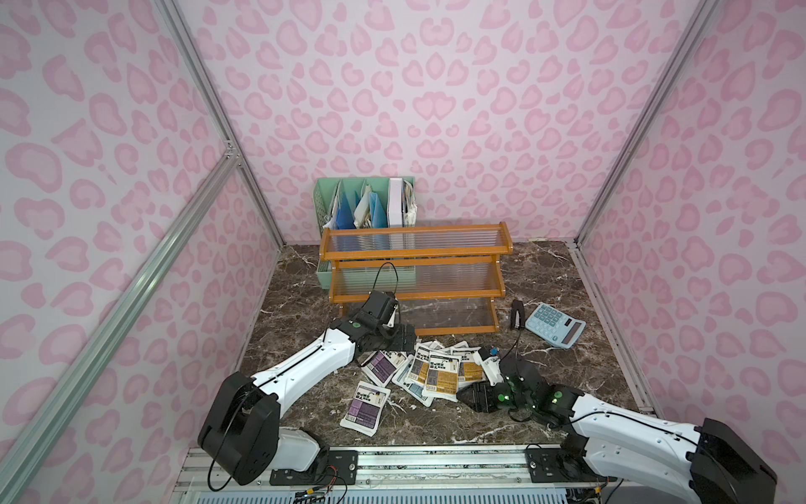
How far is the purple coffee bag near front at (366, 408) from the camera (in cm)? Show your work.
Edge pixels: (351, 401), (381, 414)
Actual size ≈ 8.9 cm
Apparent size = √((381 - 351)² + (414 - 401)²) = 33 px
Focal length ≈ 310 px
Depth = focal length · actual size / apparent size = 310 · 8.9 / 33 = 83.6 cm
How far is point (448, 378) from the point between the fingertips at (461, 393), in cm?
5.2
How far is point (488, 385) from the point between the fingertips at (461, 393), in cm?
10.6
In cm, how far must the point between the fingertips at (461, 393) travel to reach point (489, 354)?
13.5
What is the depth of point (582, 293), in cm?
108.3
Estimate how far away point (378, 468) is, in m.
0.766
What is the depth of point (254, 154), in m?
0.995
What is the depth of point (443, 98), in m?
0.883
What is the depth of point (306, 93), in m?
0.869
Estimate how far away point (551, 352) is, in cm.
94.0
